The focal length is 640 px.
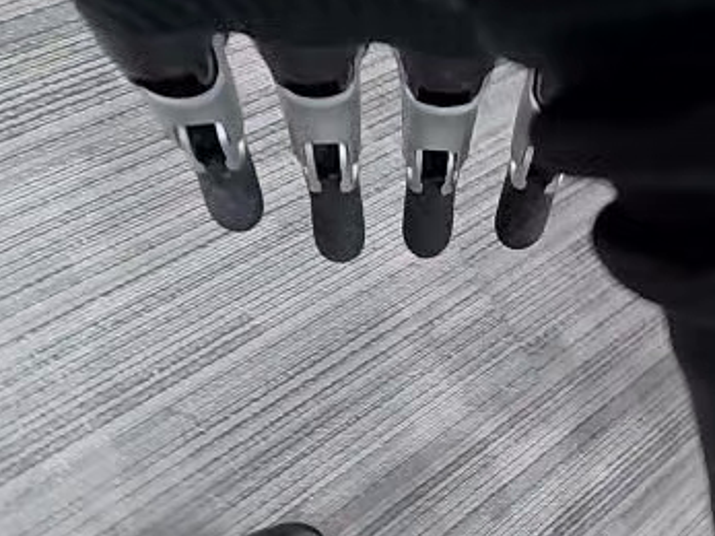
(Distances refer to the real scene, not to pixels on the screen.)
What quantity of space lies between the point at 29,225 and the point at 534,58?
588 mm

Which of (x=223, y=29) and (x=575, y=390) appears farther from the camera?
(x=575, y=390)

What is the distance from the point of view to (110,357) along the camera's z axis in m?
0.558

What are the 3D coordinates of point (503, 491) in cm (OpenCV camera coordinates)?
(14.0, 21.5, 59.0)

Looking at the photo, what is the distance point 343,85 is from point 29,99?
547 mm

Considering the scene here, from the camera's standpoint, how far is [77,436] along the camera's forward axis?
538 millimetres

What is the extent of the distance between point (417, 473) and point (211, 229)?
28.9cm

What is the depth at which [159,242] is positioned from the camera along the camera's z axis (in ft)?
1.938

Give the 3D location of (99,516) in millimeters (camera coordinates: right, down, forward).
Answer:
(-207, 202, 526)

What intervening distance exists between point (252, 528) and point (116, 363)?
0.180 metres

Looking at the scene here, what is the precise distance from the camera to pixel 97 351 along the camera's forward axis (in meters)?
0.558

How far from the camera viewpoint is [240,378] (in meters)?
0.571

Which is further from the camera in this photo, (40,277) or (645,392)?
(645,392)

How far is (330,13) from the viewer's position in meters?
0.082

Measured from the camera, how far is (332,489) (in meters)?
0.562

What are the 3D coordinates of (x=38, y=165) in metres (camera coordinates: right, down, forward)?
(-0.264, -0.082, 0.590)

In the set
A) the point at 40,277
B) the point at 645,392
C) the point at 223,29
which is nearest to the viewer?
the point at 223,29

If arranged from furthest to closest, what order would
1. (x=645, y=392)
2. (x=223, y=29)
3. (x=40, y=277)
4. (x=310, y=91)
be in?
(x=645, y=392) → (x=40, y=277) → (x=310, y=91) → (x=223, y=29)

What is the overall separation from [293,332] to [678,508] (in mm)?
438

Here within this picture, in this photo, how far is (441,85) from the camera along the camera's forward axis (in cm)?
13.7

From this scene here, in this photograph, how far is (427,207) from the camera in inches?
6.97

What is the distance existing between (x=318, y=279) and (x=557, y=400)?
0.874ft
